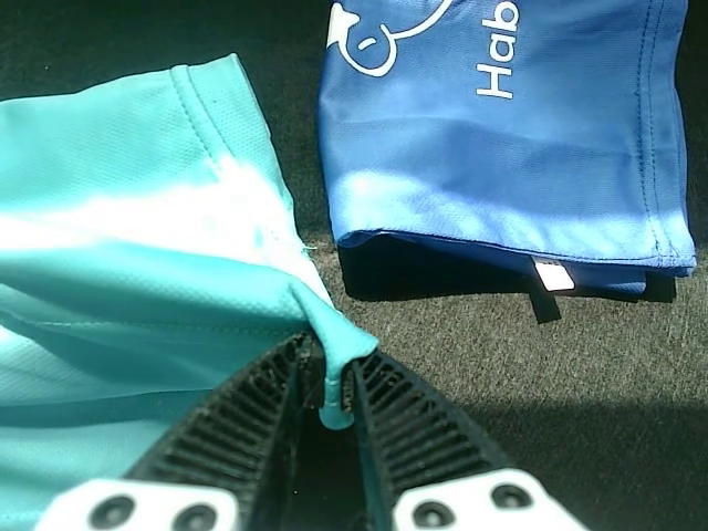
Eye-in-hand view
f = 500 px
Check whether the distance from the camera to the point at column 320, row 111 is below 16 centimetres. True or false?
False.

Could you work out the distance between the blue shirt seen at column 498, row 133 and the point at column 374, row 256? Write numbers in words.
Eight centimetres.

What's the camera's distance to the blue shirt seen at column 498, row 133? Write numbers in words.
Twenty-three centimetres.

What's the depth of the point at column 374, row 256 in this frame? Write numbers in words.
Twenty-three centimetres.

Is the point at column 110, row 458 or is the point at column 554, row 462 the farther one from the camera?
The point at column 554, row 462.

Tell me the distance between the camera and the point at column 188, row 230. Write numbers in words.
Eighteen centimetres.

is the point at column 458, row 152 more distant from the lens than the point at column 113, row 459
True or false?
True.

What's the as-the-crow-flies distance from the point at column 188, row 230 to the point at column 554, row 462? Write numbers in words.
Eighteen centimetres.

